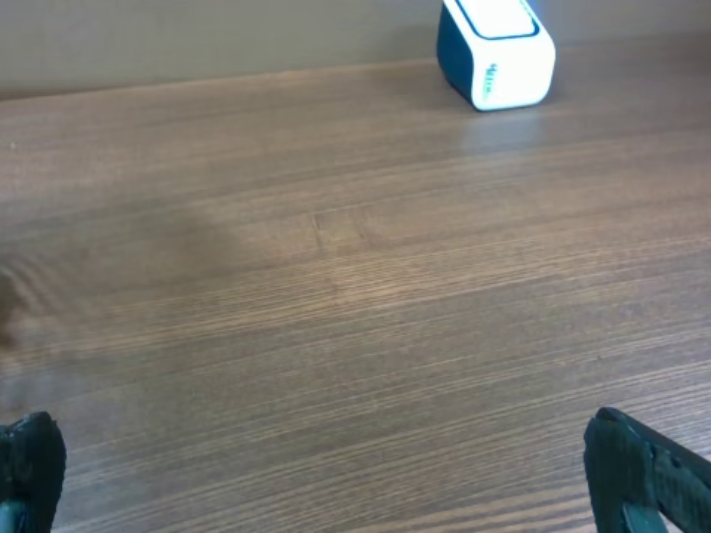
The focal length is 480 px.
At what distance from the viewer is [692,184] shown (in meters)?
0.40

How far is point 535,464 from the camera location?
23.0cm

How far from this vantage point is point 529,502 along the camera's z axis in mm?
217

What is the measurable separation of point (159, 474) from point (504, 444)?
16.6cm

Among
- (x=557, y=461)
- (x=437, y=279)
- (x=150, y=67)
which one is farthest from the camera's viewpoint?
(x=150, y=67)

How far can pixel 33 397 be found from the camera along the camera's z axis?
0.812 feet

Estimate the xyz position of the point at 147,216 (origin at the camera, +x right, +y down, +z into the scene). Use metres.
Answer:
(-0.160, -0.038, 0.361)

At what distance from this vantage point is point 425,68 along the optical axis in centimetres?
56.7

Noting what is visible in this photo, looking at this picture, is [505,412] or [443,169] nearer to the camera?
[505,412]

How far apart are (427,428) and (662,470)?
0.577 feet

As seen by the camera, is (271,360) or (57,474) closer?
(57,474)

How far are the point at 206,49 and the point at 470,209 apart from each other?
14.13 inches

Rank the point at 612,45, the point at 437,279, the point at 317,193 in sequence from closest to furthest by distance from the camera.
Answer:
the point at 437,279
the point at 317,193
the point at 612,45

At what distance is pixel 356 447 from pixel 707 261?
27.7cm

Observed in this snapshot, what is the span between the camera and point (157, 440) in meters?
0.23

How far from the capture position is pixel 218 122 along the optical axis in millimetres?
472

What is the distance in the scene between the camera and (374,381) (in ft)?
0.86

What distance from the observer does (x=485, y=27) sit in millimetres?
473

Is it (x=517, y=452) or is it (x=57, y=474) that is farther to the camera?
(x=517, y=452)

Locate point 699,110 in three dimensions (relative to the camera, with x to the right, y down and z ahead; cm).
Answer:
(35.2, -16.0, 50.2)

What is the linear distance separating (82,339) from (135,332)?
0.100 feet

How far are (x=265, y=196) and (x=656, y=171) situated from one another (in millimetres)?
332

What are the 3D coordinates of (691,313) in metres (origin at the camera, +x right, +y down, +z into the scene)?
(0.206, 0.029, 0.302)
